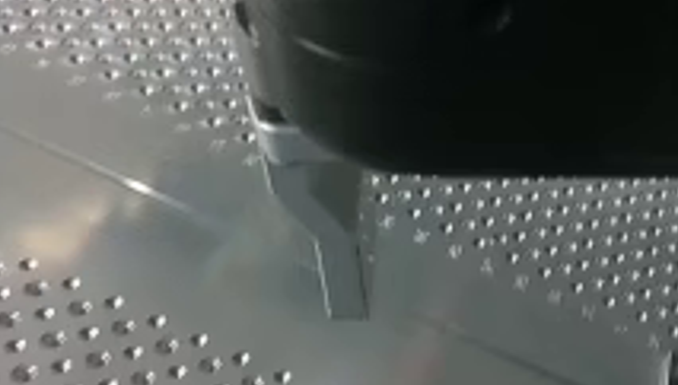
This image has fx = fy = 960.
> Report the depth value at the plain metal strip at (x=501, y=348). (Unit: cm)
That's 47.5 cm.
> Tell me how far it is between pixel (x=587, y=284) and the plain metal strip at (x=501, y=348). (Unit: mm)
roughly 81 mm
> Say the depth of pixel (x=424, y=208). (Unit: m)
Maybe 0.539 m.
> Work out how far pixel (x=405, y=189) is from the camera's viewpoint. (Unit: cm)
It's about 54.7 cm away.
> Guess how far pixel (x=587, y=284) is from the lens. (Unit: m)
It's about 0.526 m away.
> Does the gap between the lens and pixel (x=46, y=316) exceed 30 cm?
Yes.
